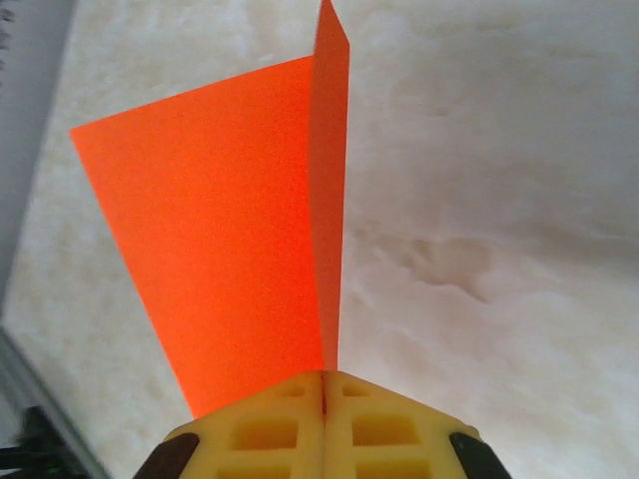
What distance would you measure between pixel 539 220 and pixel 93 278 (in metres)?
0.385

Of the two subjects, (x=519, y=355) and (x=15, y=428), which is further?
(x=15, y=428)

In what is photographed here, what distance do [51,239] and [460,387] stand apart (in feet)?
1.509

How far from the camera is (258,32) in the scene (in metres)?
0.280

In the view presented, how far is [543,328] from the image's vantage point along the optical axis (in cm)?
16.7

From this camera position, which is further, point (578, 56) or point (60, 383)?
point (60, 383)

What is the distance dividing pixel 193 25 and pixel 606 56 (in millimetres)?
297

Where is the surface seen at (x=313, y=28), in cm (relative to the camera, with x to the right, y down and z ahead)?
(-0.4, -13.9, 25.2)

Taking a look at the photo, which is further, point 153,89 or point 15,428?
point 15,428

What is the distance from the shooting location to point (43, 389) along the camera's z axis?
1.384 feet

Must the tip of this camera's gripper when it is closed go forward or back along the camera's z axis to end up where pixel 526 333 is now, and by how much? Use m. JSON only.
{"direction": "forward", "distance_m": 0.077}

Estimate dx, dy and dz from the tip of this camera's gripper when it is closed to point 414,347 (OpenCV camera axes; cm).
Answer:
(4.7, 1.7, 10.5)

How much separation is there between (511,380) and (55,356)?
44.3 cm

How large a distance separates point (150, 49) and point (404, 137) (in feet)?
0.918

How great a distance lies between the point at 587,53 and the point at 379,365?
0.567ft

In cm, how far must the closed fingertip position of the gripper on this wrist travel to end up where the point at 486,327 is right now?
11.5

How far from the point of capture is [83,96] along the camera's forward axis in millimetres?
429

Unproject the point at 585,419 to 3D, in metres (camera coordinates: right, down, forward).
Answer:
(0.107, 0.071, 0.156)

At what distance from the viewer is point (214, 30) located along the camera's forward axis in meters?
0.309

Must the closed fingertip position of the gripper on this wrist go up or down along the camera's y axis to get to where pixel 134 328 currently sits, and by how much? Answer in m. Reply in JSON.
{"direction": "down", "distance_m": 0.038}

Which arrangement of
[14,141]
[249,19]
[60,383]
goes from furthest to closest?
[14,141] > [60,383] > [249,19]

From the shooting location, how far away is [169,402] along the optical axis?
0.303m

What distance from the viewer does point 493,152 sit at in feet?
0.604

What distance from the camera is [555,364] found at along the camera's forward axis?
0.536 feet

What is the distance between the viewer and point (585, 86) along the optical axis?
16.5 centimetres

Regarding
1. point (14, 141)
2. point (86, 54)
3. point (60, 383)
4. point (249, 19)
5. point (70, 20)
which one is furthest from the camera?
point (14, 141)

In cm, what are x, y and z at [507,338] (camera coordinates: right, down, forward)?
(8.4, 4.2, 17.4)
